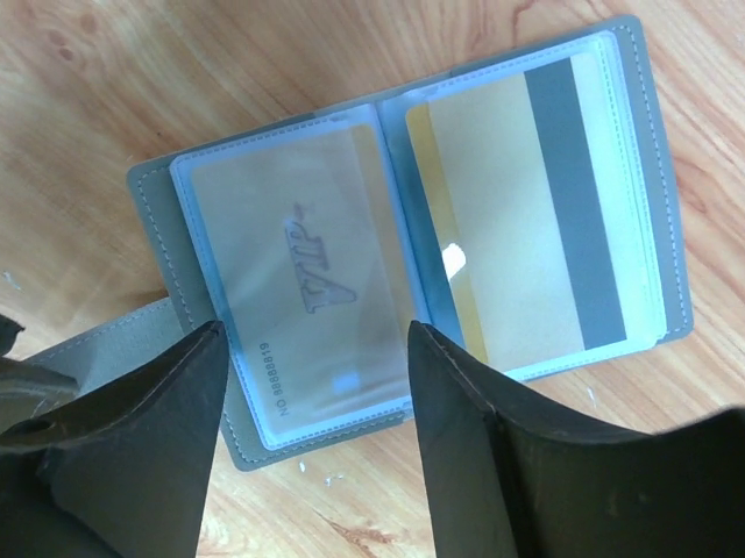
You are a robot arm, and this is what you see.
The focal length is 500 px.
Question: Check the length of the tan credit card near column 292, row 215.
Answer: 0.092 meters.

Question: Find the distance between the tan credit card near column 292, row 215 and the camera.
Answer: 0.144 meters.

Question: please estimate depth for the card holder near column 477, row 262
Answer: 0.148 meters.

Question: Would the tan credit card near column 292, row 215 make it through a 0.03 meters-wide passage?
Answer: No.

